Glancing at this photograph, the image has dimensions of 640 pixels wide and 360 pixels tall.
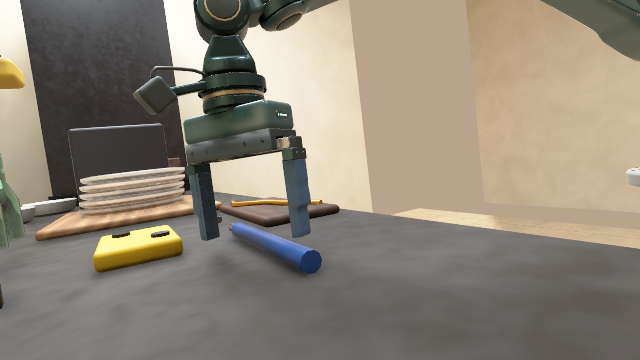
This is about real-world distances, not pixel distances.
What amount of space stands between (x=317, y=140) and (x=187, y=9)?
5.173 ft

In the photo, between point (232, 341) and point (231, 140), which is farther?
point (231, 140)

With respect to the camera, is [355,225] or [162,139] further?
[162,139]

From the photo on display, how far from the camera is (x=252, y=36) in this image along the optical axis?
332.4 centimetres

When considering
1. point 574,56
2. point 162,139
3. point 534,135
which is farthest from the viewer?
point 534,135

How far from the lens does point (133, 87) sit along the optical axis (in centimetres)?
179.2

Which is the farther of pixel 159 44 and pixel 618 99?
pixel 618 99

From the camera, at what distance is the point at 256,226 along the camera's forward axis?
1.866ft

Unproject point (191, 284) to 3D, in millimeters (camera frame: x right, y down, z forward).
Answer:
(-109, 89, 317)

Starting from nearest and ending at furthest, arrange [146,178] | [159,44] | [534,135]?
[146,178] → [159,44] → [534,135]

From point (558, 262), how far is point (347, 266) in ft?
0.509

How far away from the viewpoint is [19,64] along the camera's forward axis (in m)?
2.558

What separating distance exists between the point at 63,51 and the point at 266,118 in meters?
1.791

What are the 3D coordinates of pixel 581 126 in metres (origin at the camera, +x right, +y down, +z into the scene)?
(3.005, -0.615, 4.287)

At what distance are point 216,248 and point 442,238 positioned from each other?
0.259 metres

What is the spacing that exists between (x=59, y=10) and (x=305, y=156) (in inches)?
73.75

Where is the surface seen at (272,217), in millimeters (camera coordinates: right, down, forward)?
(-70, 55, 548)

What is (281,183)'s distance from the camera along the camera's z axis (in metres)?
3.455

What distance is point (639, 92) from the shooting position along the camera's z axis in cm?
377.4

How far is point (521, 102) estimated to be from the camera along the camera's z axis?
4875 mm

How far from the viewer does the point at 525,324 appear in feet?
0.608

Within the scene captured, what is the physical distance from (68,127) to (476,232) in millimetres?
1847

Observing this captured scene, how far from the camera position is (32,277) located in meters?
0.413
